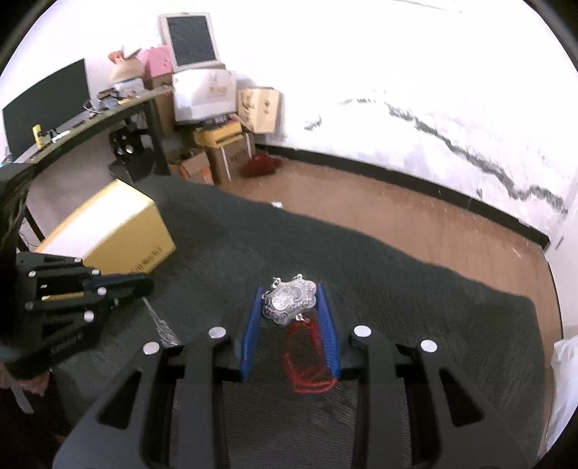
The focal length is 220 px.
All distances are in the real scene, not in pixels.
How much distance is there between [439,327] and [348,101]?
1.387 meters

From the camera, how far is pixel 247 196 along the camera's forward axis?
4.425 feet

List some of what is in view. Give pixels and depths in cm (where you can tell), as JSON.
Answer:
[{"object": "silver filigree pendant", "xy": [289, 301], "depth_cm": 11.8}, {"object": "red cord", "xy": [307, 360]}, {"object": "dark cloth", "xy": [415, 288], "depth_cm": 28.5}, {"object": "chain", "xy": [158, 320]}]

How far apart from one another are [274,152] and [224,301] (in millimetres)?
1655

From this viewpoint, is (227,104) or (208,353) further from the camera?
(227,104)

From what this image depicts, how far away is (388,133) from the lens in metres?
1.193

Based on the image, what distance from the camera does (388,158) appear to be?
129.5cm

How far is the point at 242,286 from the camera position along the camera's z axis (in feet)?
1.024

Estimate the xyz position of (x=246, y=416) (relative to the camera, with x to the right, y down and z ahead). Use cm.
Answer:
(-4.8, 19.6, 17.7)

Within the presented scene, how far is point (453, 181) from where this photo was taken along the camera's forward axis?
1.103m

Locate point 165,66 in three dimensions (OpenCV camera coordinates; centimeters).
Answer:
(-84.1, -114.5, 98.3)

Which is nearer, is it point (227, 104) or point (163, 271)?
point (163, 271)

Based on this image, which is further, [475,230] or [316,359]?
[475,230]

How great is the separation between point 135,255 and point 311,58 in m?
1.489

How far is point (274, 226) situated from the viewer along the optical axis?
0.409 meters

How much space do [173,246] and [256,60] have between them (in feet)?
5.294

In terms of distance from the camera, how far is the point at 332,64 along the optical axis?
1.068 m

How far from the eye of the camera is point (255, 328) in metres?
0.090
